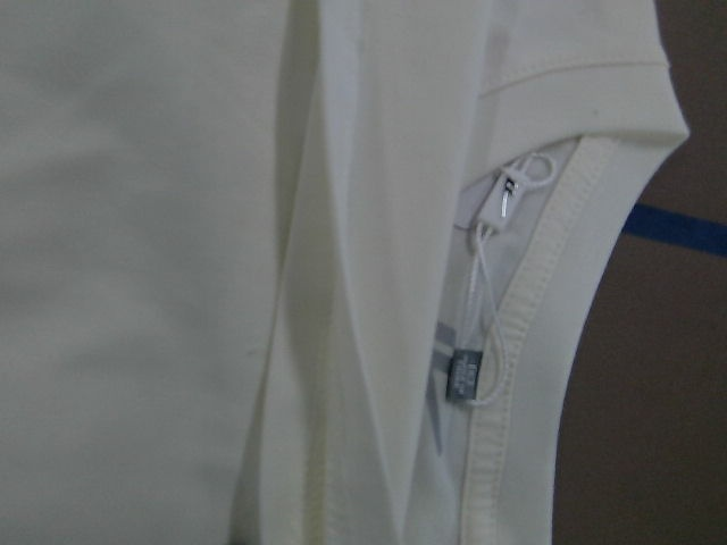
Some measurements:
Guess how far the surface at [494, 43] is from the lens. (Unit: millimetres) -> 148 mm
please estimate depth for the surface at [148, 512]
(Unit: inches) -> 5 in
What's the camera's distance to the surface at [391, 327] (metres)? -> 0.14 m
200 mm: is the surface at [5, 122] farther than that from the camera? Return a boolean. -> false
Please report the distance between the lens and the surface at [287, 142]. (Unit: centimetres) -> 13 cm
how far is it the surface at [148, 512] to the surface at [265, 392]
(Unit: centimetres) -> 4 cm
